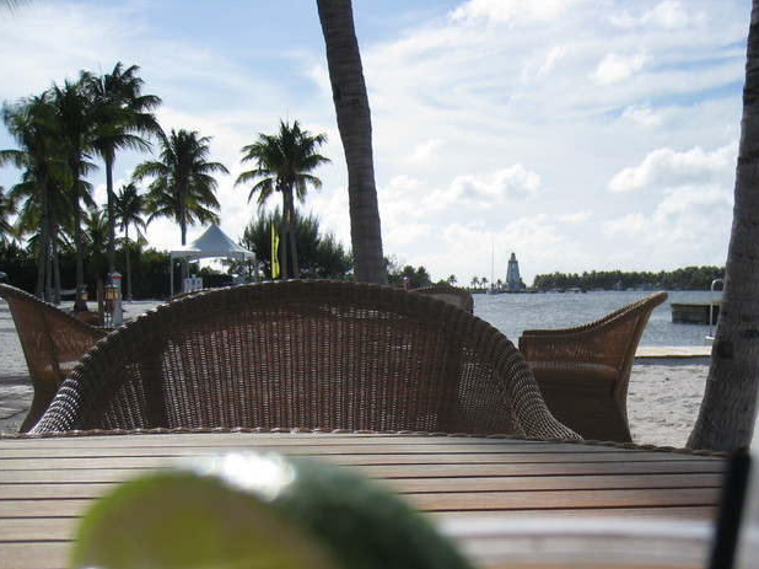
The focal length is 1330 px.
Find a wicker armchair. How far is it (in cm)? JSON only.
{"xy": [306, 365], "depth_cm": 171.6}
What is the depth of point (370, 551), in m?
1.400
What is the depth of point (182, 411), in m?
1.714
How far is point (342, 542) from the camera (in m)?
1.399
